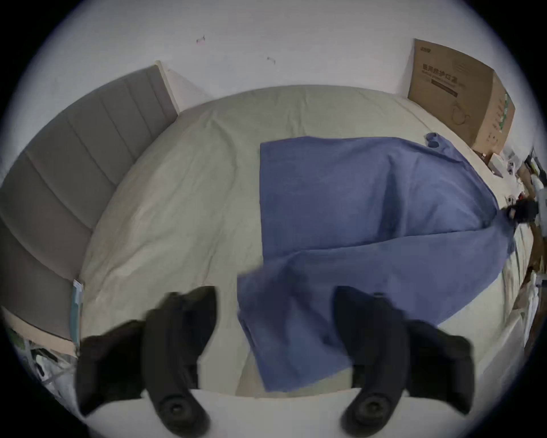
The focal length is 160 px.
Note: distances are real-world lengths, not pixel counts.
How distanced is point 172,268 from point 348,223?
238 millimetres

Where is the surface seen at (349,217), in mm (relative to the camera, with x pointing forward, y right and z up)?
(195, 97, 3)

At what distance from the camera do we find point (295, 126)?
0.353 m

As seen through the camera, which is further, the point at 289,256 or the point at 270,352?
the point at 289,256

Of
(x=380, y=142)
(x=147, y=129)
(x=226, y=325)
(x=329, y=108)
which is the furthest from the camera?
(x=147, y=129)

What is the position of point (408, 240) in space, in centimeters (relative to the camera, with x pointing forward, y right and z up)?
(14.8, 15.9, -2.4)

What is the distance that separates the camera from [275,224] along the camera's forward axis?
20.4 cm

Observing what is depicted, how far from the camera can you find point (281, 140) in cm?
31.7

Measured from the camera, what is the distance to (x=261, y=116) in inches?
16.47

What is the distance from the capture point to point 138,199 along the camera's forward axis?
28.4 centimetres

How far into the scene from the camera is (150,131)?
19.65 inches

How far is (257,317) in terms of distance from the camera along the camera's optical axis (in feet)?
0.470

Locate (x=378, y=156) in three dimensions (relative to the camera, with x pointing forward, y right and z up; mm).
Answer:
(247, 195, 117)

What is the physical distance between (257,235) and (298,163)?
0.150 m

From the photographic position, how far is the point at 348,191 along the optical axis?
221 millimetres

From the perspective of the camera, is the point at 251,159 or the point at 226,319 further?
the point at 251,159

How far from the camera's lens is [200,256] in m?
0.191

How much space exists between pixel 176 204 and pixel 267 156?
0.613 feet

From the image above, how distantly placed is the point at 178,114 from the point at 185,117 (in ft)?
0.628

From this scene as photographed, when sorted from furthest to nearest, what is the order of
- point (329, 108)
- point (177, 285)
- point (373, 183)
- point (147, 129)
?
point (147, 129) > point (329, 108) > point (373, 183) > point (177, 285)

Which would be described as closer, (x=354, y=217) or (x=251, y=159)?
(x=354, y=217)

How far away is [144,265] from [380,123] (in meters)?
0.640

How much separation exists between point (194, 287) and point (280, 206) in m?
0.151
